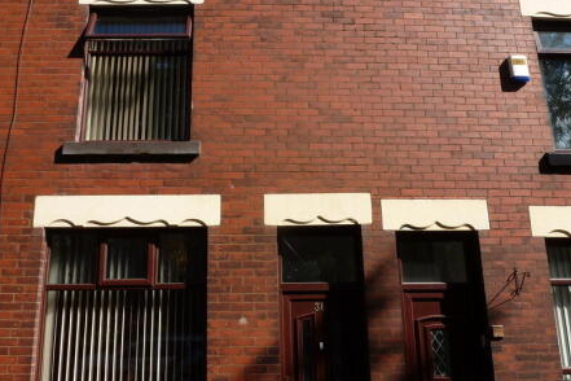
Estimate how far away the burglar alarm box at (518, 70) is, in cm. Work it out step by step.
Edges: (518, 54), (518, 82)
Physical size ~ 32.2 cm
Size in the image = 82 - 54 = 28 px
Focal length ~ 520 px
Distance = focal length * physical size / size in the image = 520 * 32.2 / 28 = 598.0 cm
